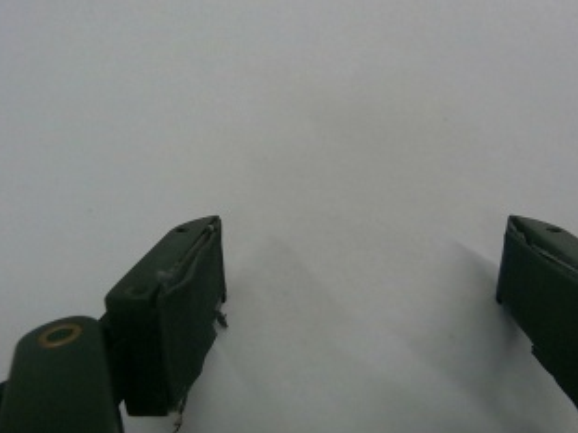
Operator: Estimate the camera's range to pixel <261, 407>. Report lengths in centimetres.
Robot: 9.2 cm
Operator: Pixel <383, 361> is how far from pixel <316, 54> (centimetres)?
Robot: 11.0 cm
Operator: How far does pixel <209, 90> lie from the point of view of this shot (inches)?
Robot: 5.6 in
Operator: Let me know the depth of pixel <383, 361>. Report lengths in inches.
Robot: 3.7 in
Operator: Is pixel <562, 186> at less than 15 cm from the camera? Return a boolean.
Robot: true
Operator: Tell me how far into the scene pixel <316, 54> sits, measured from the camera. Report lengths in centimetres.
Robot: 14.9 cm
